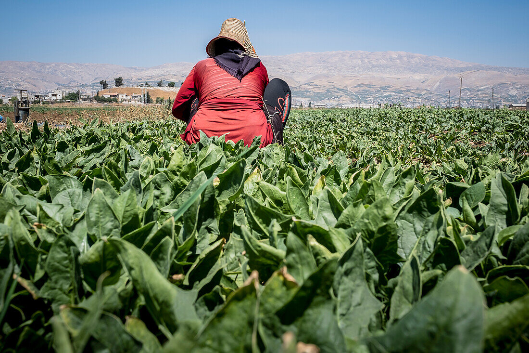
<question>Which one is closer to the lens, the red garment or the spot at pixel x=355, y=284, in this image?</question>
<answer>the spot at pixel x=355, y=284</answer>
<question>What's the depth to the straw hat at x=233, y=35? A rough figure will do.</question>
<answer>278 cm</answer>
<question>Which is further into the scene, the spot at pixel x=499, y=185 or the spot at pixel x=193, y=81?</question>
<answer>the spot at pixel x=193, y=81</answer>
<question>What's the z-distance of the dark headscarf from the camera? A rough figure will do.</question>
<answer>276 cm</answer>
